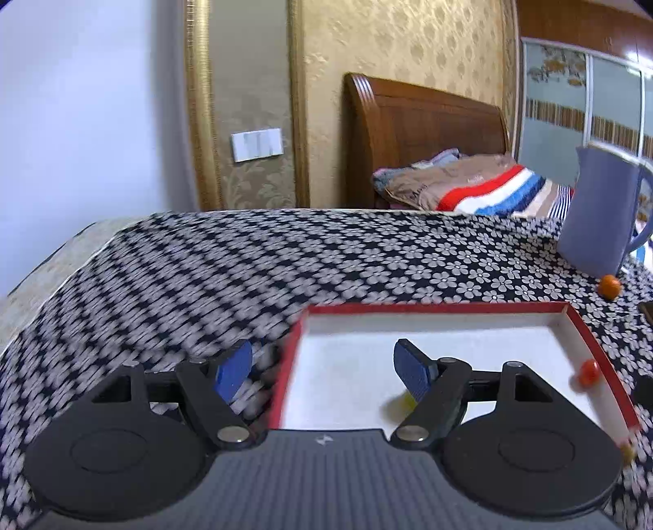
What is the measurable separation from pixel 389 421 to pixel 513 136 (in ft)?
10.742

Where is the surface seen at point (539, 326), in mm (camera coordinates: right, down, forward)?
(256, 65, 293)

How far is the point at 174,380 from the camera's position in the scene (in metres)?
0.084

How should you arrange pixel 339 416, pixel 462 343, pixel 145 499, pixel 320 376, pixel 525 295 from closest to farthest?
pixel 145 499 → pixel 339 416 → pixel 320 376 → pixel 462 343 → pixel 525 295

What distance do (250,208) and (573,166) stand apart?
341.2cm

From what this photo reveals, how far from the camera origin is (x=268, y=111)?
2.911ft

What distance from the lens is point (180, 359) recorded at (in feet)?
0.916

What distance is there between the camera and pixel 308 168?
107.3 centimetres

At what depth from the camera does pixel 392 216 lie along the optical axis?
0.580m

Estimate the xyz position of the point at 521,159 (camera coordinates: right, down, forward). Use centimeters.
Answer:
(228.3, -129.3, 281.6)

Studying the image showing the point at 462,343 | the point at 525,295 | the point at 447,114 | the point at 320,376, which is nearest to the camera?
the point at 320,376

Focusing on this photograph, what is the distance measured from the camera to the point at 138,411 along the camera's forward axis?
60mm

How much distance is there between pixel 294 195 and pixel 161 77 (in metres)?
0.636

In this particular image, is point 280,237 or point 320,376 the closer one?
point 320,376

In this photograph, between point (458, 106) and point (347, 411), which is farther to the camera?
point (458, 106)

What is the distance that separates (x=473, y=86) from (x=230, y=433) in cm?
241.8

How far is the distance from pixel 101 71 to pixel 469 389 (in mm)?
1019

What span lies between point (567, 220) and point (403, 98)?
1051 millimetres

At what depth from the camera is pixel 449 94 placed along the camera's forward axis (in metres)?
1.472

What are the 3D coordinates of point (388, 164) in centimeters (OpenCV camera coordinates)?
(27.2, -44.6, 120.5)

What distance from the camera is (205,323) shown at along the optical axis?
32.9 centimetres

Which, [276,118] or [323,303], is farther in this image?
[276,118]

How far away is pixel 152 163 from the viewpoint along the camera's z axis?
2.605ft
